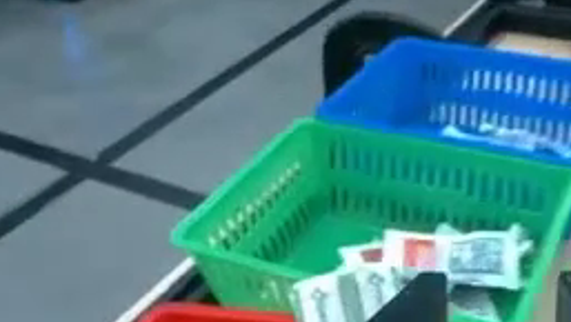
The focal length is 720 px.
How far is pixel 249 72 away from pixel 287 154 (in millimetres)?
2251

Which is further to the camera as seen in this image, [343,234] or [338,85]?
[338,85]

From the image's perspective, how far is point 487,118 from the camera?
439 mm

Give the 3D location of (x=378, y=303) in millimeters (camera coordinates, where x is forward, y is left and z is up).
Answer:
(251, -33, -50)

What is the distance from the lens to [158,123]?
2.369 metres

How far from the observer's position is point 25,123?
249.3cm

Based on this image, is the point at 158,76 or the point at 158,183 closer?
the point at 158,183

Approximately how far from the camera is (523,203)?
32.9 centimetres

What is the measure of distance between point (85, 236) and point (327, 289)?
68.43 inches

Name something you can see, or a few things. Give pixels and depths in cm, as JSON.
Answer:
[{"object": "green bin", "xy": [369, 200], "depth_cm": 38.1}, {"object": "blue bin", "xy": [489, 101], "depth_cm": 43.7}]

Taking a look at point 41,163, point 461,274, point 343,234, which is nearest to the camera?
point 461,274

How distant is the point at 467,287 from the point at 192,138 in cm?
197.3

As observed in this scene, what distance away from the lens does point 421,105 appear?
0.461 m

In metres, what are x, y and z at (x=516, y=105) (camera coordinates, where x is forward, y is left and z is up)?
(0.426, -0.141, 0.035)

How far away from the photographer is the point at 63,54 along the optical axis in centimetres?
294.4

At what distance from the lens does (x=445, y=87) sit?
0.453 meters

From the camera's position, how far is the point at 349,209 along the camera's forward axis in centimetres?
38.9

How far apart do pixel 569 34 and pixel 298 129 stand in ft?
0.953
